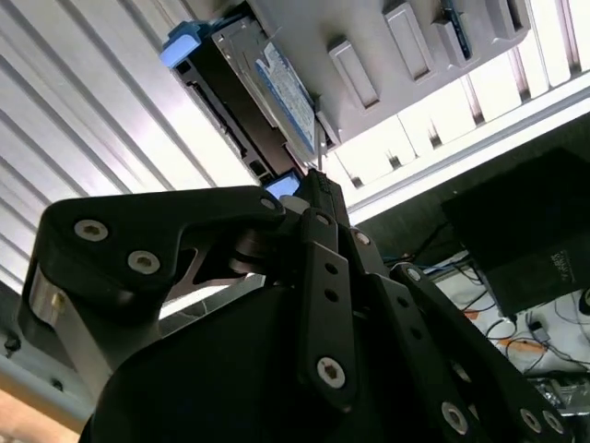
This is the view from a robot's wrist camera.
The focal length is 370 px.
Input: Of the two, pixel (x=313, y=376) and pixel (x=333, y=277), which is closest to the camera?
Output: Pixel (x=313, y=376), it seems.
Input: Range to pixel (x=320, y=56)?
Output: That's 0.284 meters.
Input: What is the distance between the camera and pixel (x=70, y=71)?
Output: Approximately 0.301 meters.
